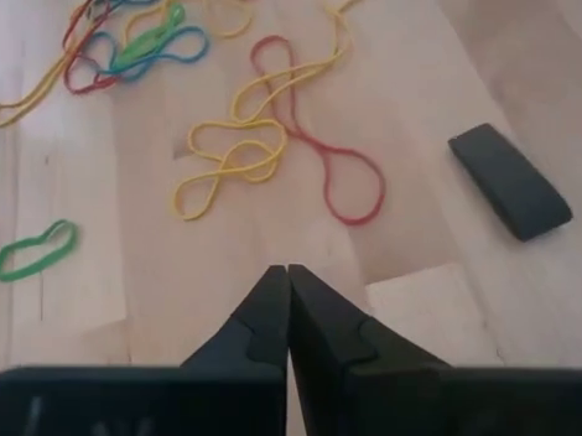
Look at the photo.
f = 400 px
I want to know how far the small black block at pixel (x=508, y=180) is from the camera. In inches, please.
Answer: 7.2 inches.
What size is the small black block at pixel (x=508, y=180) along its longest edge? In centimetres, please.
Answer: 6.0 centimetres.
